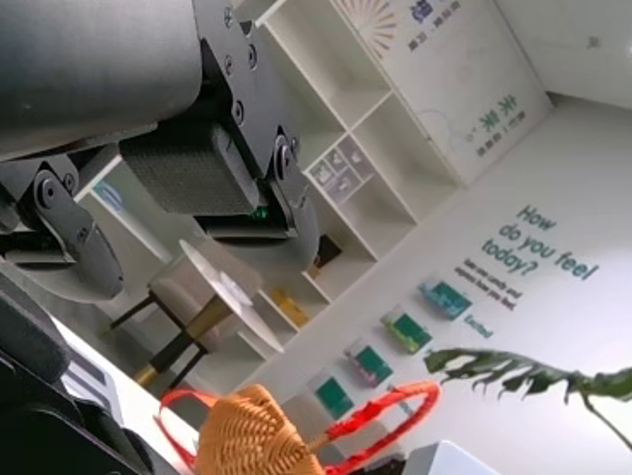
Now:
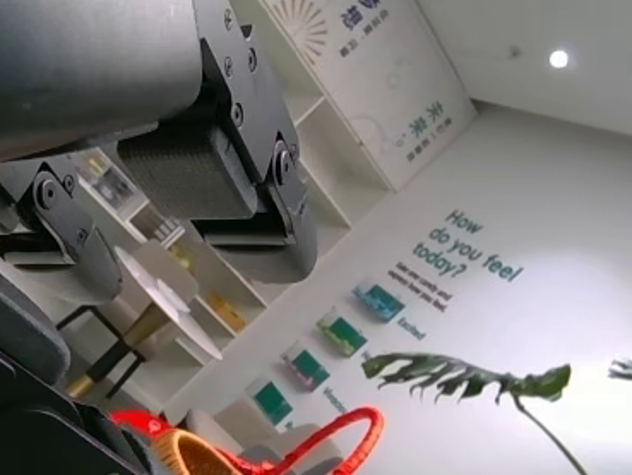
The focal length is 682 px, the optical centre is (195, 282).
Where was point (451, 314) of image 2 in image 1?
[520, 312]
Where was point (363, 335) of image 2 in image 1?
[429, 332]
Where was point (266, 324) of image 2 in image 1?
[328, 320]
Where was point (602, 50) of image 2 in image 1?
out of view
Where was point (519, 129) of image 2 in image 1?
[598, 122]
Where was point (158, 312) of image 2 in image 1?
[221, 305]
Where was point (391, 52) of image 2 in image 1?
[462, 44]
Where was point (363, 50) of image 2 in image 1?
[433, 43]
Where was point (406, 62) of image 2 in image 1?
[478, 54]
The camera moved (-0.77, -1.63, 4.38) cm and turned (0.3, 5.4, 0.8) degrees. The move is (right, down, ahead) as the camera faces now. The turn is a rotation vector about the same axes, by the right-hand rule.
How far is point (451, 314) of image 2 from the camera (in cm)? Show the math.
In image 1: (520, 312)
Lens distortion: small
Without the rotation = (520, 312) rotated by (-0.3, -5.4, -0.8) degrees = (445, 310)
Shift in x = 445 − 451 = -6 px, too small to triangulate
Estimated depth ≈ 346.1 cm
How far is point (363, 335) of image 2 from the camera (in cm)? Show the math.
In image 1: (429, 332)
Lens distortion: small
Without the rotation = (429, 332) rotated by (-0.3, -5.4, -0.8) degrees = (360, 331)
Shift in y = 331 − 335 = -4 px, too small to triangulate
Estimated depth ≈ 376.4 cm
